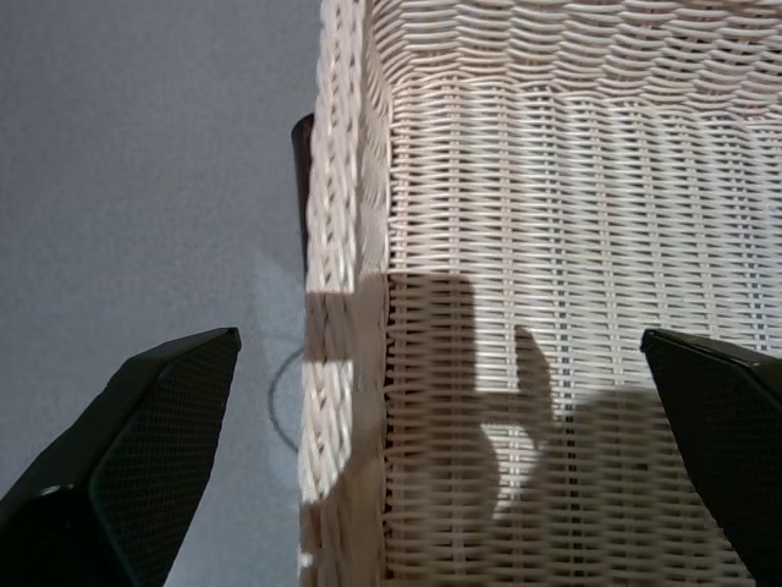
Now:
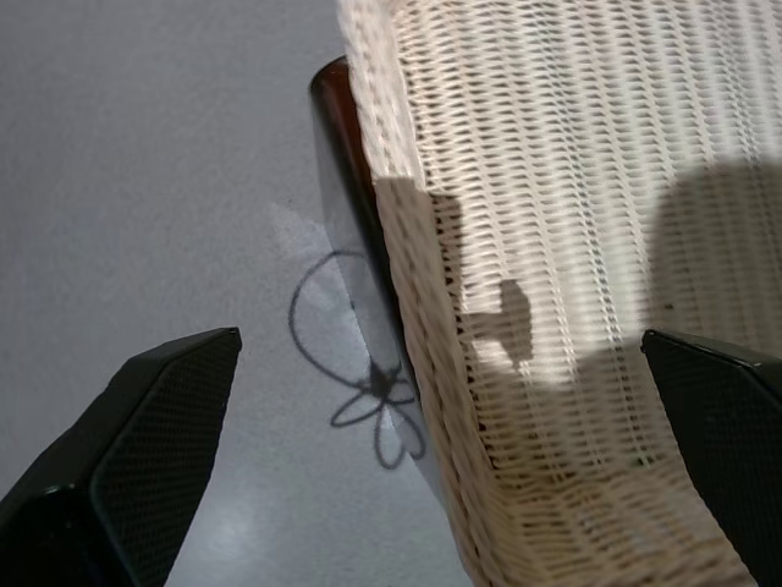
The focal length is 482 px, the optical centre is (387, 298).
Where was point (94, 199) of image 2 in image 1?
[82, 210]
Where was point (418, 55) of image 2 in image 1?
[410, 129]
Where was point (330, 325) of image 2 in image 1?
[286, 393]
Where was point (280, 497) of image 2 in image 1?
[183, 574]
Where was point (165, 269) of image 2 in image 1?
[132, 296]
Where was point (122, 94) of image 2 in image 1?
[142, 118]
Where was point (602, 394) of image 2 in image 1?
[546, 553]
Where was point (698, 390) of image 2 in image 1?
on the gripper
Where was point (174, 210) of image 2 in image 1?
[158, 239]
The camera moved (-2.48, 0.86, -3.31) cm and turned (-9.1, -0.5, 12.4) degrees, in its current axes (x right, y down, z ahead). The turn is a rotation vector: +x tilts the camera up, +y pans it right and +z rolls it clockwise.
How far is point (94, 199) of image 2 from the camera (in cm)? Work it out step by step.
Match in image 1: (82, 210)
Lens distortion: small
With the camera's turn undone = (82, 210) rotated by (9.1, 0.5, -12.4) degrees = (58, 200)
Parallax in x = 58 − 94 = -36 px
Pixels from centre = 58 − 387 = -329 px
Depth = (focal length × move right − pixels from centre × move ahead) / parallax = (482 × (-2.48) − (-329) × (-3.31)) / (-36) = (-1195.36 − 1088.99) / (-36) = -2284.35 / (-36) = 63.5 cm
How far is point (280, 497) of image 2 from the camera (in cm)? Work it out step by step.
Match in image 1: (183, 574)
Lens distortion: small
With the camera's turn undone = (183, 574) rotated by (9.1, 0.5, -12.4) degrees = (254, 513)
Parallax in x = 254 − 280 = -26 px
Pixels from centre = 254 − 387 = -133 px
Depth = (focal length × move right − pixels from centre × move ahead) / parallax = (482 × (-2.48) − (-133) × (-3.31)) / (-26) = (-1195.36 − 440.23) / (-26) = -1635.59 / (-26) = 62.9 cm
